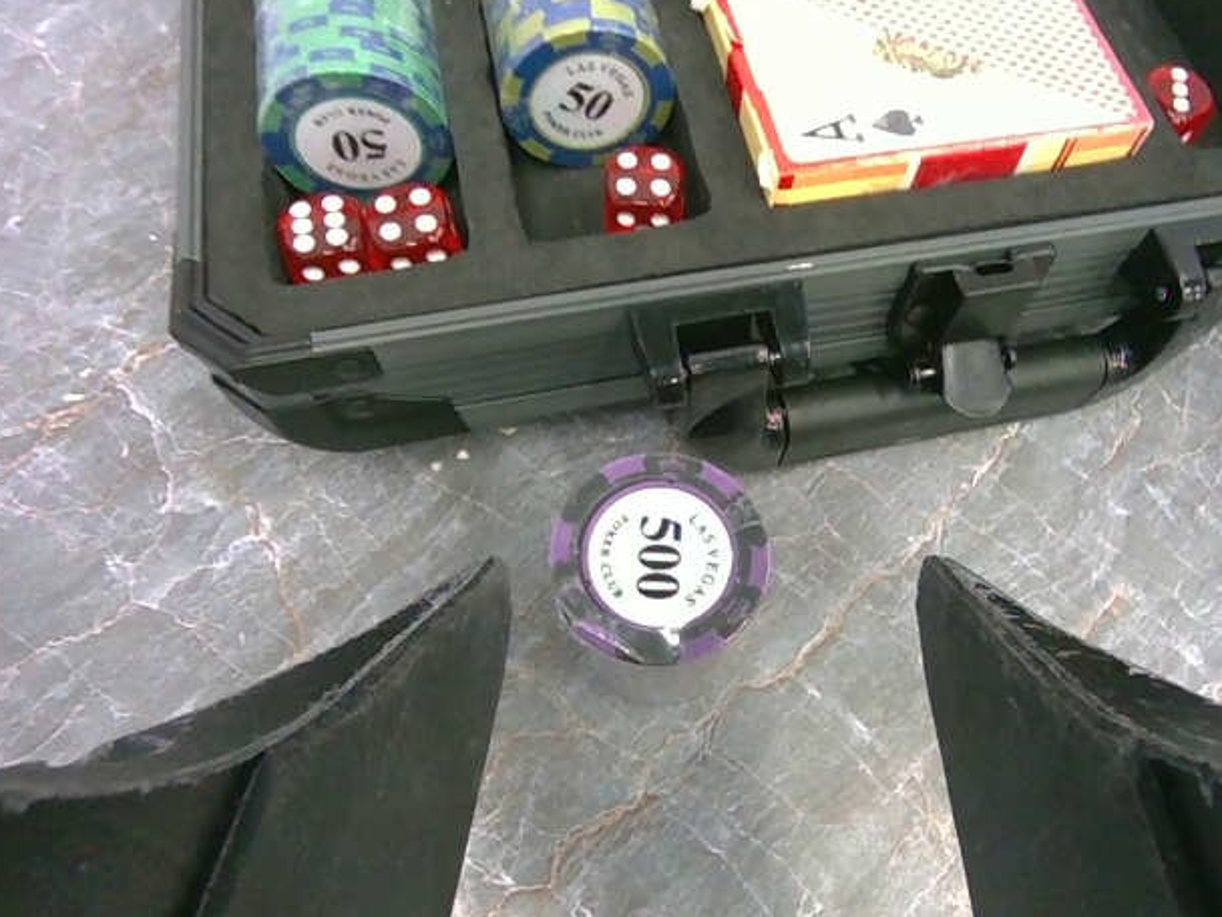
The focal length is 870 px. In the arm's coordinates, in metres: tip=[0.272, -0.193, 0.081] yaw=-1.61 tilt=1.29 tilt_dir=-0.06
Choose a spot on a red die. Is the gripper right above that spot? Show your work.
Red die: at (644, 169)
Spot straight below the gripper: (711, 591)
Offset right in the picture ≈ -0.015 m
Offset up in the picture ≈ 0.096 m
Picture right, in the arm's axes = (cos(yaw), sin(yaw)) = (cos(-1.61), sin(-1.61)) = (-0.039, -0.999)
Picture up, in the arm's axes = (-sin(yaw), cos(yaw)) = (0.999, -0.039)
Move = offset right × picture right + offset up × picture up = -0.015 × (-0.039, -0.999) + 0.096 × (0.999, -0.039) = (0.096, 0.011) m
Target = tip + move = (0.272, -0.193) + (0.096, 0.011) = (0.368, -0.182) m
Length of the move = √(0.096² + 0.011²) = 0.097 m
Lined up (within 0.02 m)? 0.097 ≥ 0.02, so no
